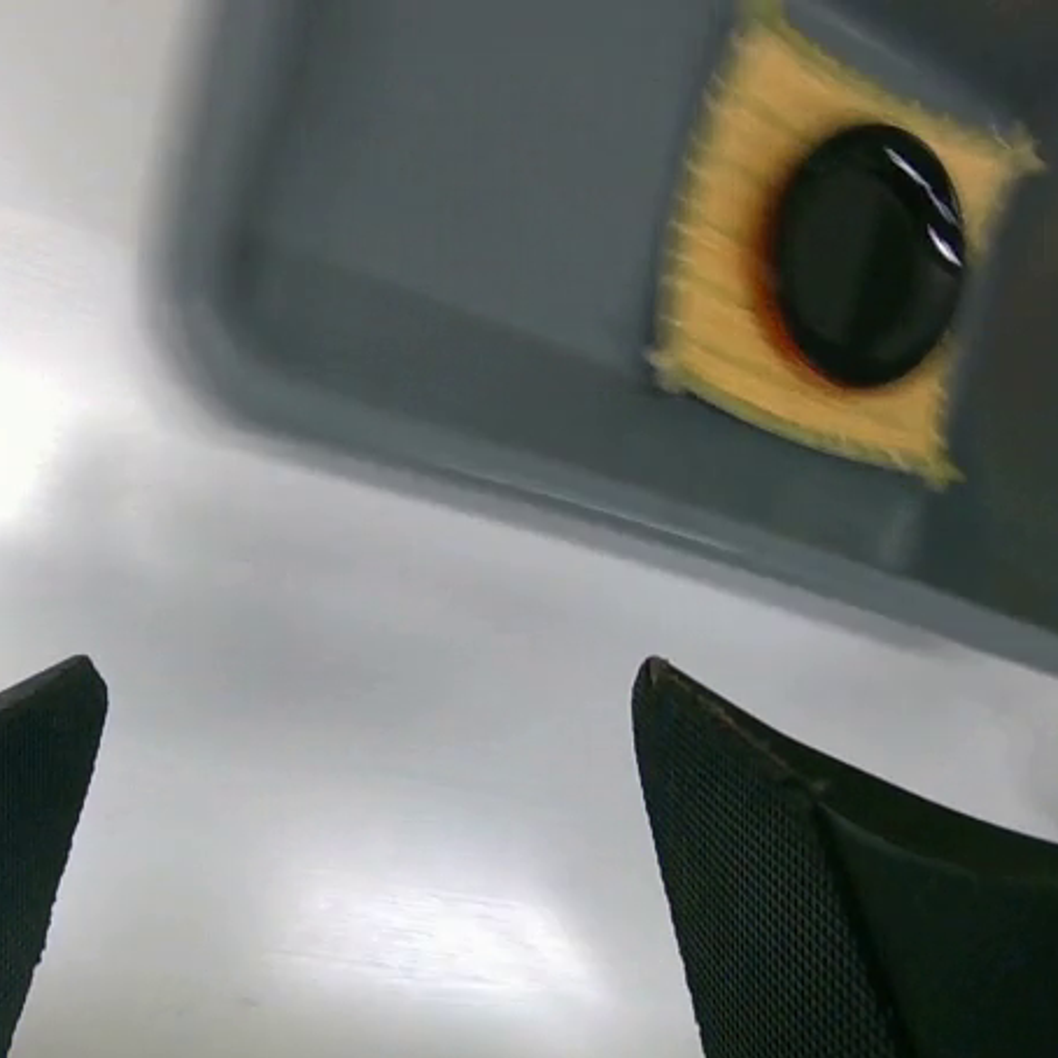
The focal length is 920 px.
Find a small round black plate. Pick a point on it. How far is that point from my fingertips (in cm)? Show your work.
Where the fingertips would meet: at (361, 670), depth ≈ 14.9 cm
Small round black plate: at (868, 222), depth ≈ 51.6 cm
Ahead = object depth − fingertip depth = 51.6 − 14.9 = 36.7 cm
Right of the fingertips ≈ 27.3 cm
Down from the fingertips ≈ -21.3 cm
Distance = √(ahead² + right² + down²) = √(36.7² + 27.3² + (-21.3)²) = 50.5 cm
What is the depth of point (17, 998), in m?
0.117
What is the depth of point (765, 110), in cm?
50.8
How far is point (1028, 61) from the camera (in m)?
0.522
